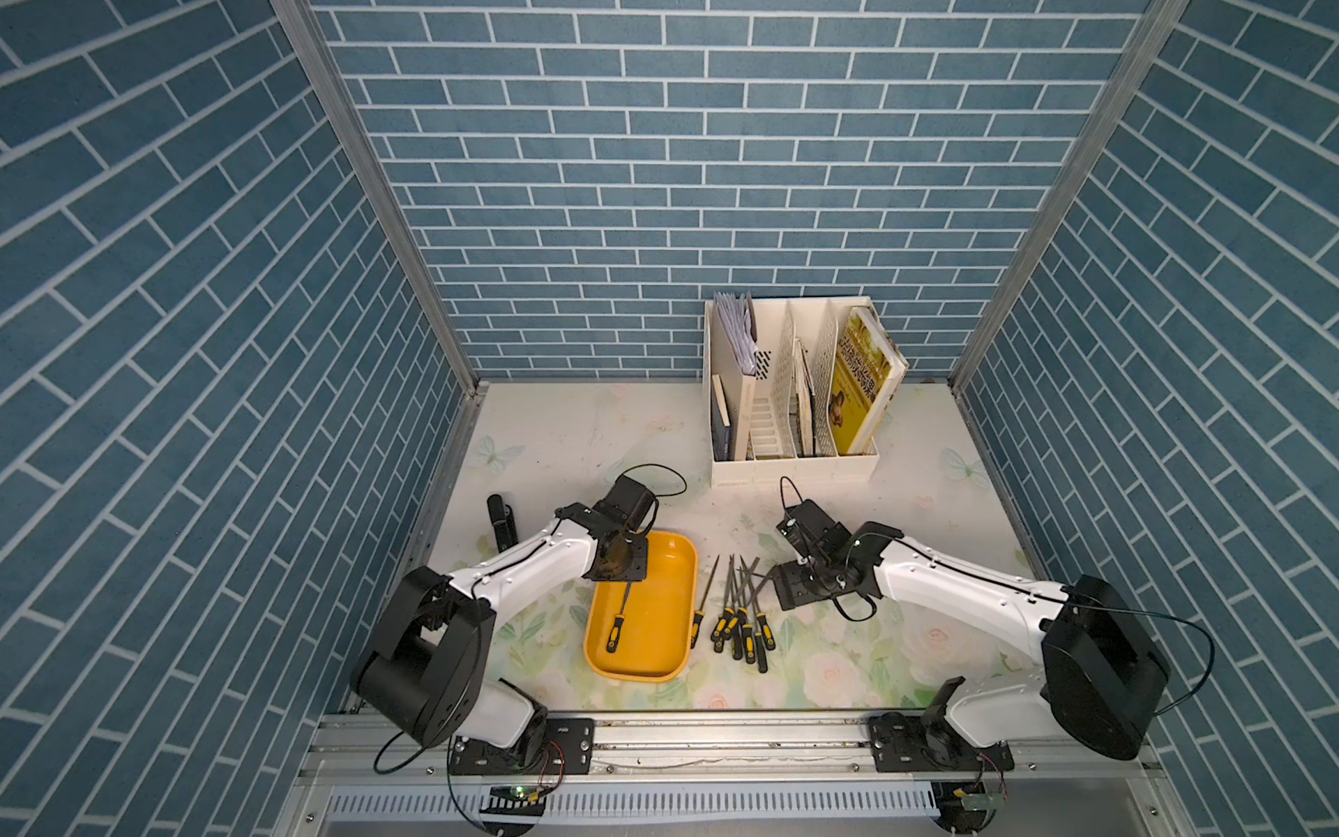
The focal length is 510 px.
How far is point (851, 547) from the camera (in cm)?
62.2
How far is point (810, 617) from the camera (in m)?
0.883
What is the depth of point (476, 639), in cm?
43.4
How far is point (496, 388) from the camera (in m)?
1.226
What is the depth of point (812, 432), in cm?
100.6
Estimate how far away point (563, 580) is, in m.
0.586
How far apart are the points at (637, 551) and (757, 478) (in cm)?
31.2
